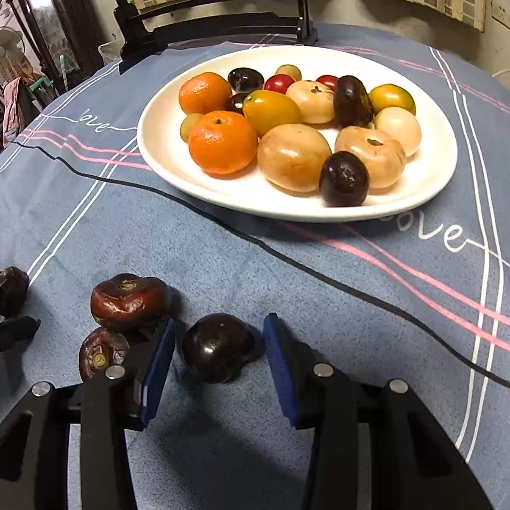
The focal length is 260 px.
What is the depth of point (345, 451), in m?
0.044
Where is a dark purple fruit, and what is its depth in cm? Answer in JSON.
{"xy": [217, 346], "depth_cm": 10.4}
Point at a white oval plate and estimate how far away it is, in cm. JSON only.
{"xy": [431, 178], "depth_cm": 11.1}
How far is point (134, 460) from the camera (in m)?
0.097
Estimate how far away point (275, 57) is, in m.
0.227
